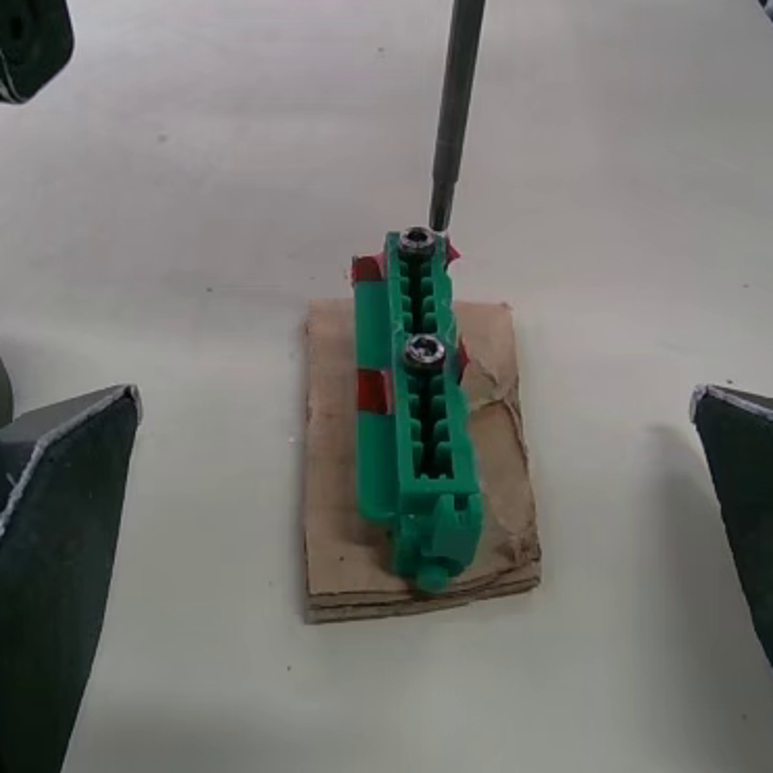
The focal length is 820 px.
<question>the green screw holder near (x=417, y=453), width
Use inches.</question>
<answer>That'd be about 0.5 inches.</answer>
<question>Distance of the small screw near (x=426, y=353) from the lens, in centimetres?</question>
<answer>9.0 centimetres or so.</answer>
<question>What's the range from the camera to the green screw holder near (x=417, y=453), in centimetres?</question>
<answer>Estimated at 9.0 centimetres.</answer>
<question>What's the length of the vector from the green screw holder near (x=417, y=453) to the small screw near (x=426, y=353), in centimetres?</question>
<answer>Estimated: 1.1 centimetres.</answer>
